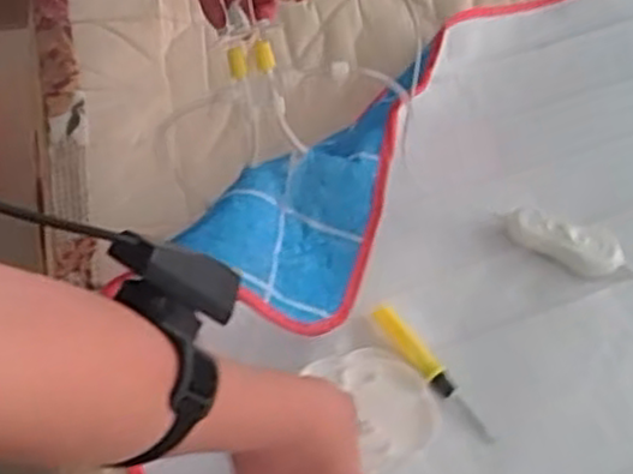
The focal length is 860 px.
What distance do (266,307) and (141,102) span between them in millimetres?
298

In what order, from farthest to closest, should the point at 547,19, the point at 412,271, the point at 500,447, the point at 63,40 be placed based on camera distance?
the point at 547,19 > the point at 63,40 > the point at 412,271 > the point at 500,447

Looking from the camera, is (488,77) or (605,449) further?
(488,77)

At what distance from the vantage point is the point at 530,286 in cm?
75.8

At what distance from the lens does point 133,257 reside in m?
0.424

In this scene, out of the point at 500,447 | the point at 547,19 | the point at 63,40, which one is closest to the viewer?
the point at 500,447

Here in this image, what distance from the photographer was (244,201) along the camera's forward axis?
65.1 centimetres

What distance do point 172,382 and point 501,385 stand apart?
373 mm

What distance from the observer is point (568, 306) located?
75.2cm

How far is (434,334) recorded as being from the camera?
0.720m

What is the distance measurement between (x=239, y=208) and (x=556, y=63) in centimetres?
48.6

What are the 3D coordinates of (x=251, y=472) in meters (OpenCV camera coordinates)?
(-0.041, 0.148, 0.547)

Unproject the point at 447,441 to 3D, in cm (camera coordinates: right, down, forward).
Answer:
(9.9, 15.4, 65.8)

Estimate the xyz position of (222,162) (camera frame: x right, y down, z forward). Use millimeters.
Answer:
(-92, -73, 843)

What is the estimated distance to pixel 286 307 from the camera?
651 mm

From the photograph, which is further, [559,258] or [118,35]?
[118,35]

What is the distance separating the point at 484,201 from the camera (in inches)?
31.78

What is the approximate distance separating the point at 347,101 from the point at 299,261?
27.2 centimetres

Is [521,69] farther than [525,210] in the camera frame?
Yes

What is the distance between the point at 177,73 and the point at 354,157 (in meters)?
0.295

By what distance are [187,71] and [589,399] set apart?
50.2 cm

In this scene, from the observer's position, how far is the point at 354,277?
679 mm

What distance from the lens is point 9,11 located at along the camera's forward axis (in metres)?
1.472
